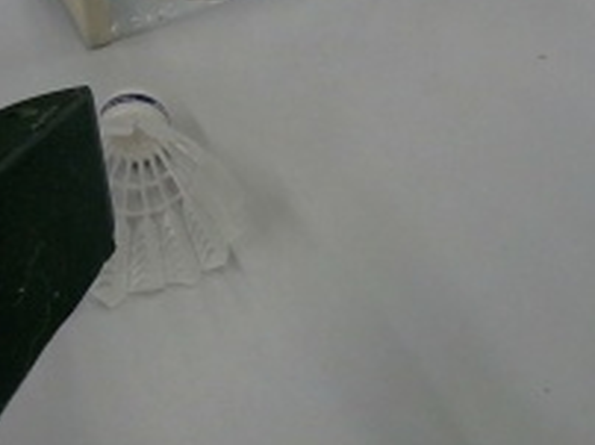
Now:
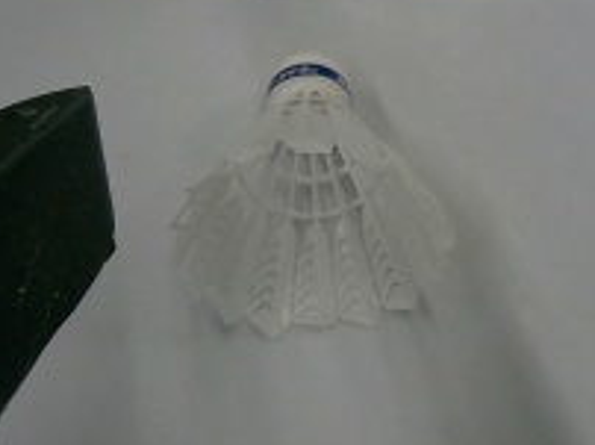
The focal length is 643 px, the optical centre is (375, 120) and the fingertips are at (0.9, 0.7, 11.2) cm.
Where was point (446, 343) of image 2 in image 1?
[253, 286]
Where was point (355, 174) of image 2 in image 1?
[176, 175]
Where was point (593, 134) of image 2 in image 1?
[367, 126]
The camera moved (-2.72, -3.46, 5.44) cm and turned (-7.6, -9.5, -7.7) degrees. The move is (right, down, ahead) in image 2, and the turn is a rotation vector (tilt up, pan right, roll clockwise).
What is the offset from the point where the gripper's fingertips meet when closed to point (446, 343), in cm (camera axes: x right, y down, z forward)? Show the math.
Same point in image 1: (253, 286)
Lens distortion: small
Without the rotation = (253, 286) rotated by (7.6, 9.5, 7.7) degrees = (348, 185)
Disparity in y = 185 - 343 = -158 px
Pixels from centre = 185 - 120 = 65 px
Depth = (focal length * move down - pixels from centre * move ahead) / disparity = (643 * (-3.46) - 65 * 5.44) / (-158) = (-2224.78 - 353.6) / (-158) = -2578.38 / (-158) = 16.3 cm
Right of the camera = (x - centre x) * depth / focal length = (446 - 375) * 16.3 / 643 = 1.8 cm
Down from the camera = (y - centre y) * depth / focal length = (343 - 120) * 16.3 / 643 = 5.7 cm
Offset = (right, down, depth) - fingertips = (1.8, 5.7, 16.3) - (0.9, 0.7, 11.2) = (0.9, 5.0, 5.1) cm
Between the fingers? no
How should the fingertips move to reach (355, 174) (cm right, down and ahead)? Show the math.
Same point in image 1: (176, 175)
Lens distortion: small
Without the rotation = (176, 175) rotated by (7.6, 9.5, 7.7) degrees = (288, 70)
Disparity in y = 70 - 174 = -104 px
Pixels from centre = 70 - 120 = -50 px
Depth = (focal length * move down - pixels from centre * move ahead) / disparity = (643 * (-3.46) - (-50) * 5.44) / (-104) = (-2224.78 - (-272)) / (-104) = -1952.78 / (-104) = 18.8 cm
Right of the camera = (x - centre x) * depth / focal length = (355 - 375) * 18.8 / 643 = -0.6 cm
Down from the camera = (y - centre y) * depth / focal length = (174 - 120) * 18.8 / 643 = 1.6 cm
Offset = (right, down, depth) - fingertips = (-0.6, 1.6, 18.8) - (0.9, 0.7, 11.2) = (-1.5, 0.9, 7.6) cm
Between the fingers? no
